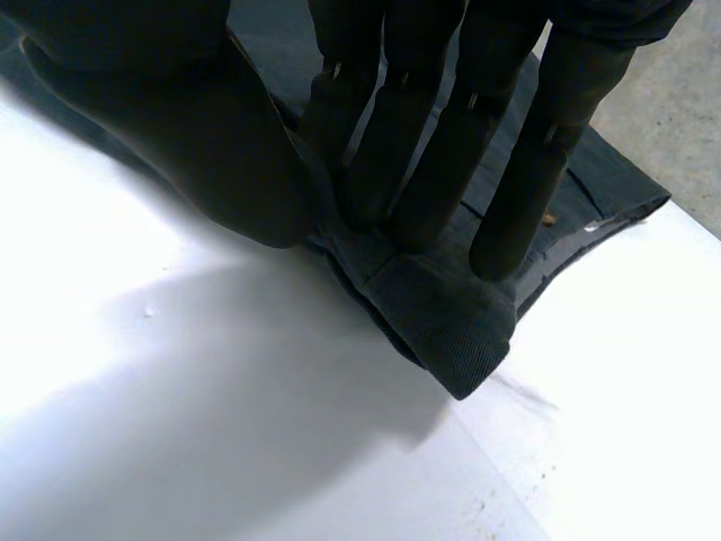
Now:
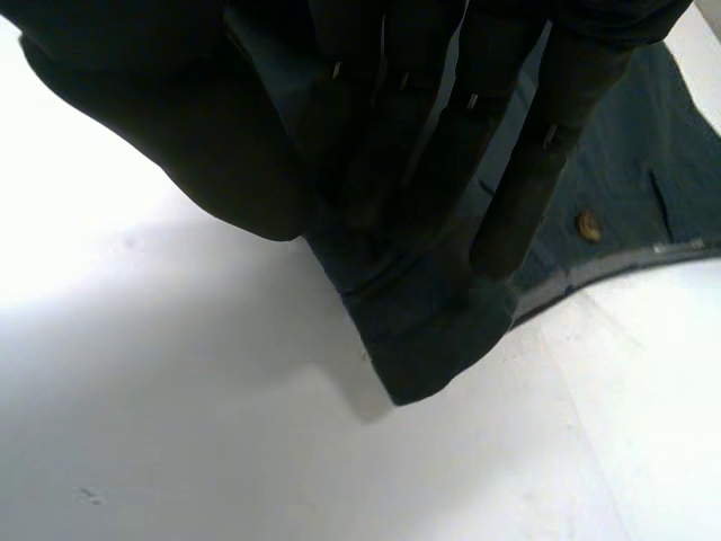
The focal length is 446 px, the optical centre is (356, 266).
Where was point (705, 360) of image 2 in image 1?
[695, 429]
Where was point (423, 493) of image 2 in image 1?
out of view
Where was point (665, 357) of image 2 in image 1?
[657, 447]
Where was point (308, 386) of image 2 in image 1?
out of view
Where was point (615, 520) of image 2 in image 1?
out of view
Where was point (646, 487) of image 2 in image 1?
out of view
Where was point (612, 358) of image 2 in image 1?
[604, 481]
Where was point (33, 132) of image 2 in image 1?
out of view
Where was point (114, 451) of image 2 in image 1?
out of view
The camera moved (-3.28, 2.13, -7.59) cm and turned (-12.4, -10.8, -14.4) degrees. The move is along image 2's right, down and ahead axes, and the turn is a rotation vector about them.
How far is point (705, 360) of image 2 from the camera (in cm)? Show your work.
In image 1: (695, 429)
Lens distortion: small
With the camera's turn undone = (695, 429) rotated by (12.4, 10.8, 14.4) degrees = (766, 439)
Shift in y = 439 - 360 = 79 px
Pixels from centre = 439 - 266 = 173 px
Depth = (focal length · move down - pixels from centre · move ahead) / shift = (446 · 2.13 - 173 · (-7.59)) / 79 = (949.98 - (-1313.07)) / 79 = 2263.05 / 79 = 28.6 cm
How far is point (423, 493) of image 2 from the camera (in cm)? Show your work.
In image 1: out of view, so can't triangulate
Depth ≈ 16.7 cm
